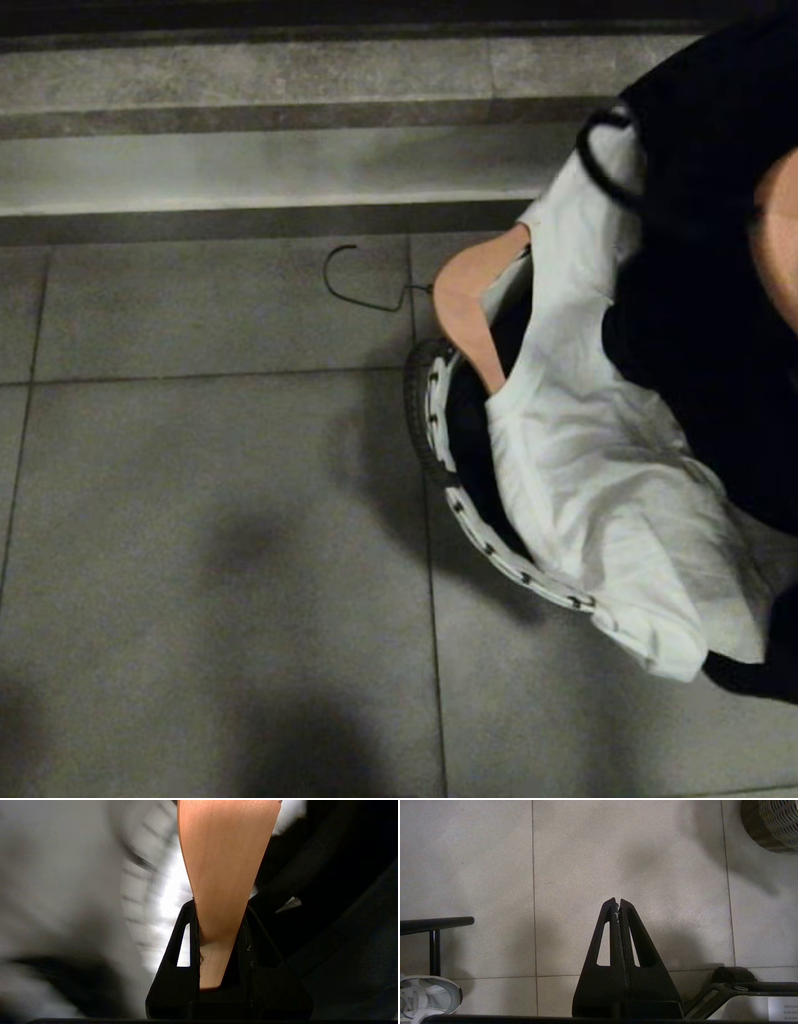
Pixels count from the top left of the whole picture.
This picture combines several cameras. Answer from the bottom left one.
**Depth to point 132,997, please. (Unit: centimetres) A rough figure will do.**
66 cm

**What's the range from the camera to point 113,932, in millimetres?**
665 mm

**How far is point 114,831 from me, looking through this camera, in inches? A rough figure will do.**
26 in

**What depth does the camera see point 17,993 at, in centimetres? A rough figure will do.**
43 cm

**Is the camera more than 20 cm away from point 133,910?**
yes

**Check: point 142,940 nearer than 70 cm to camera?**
yes

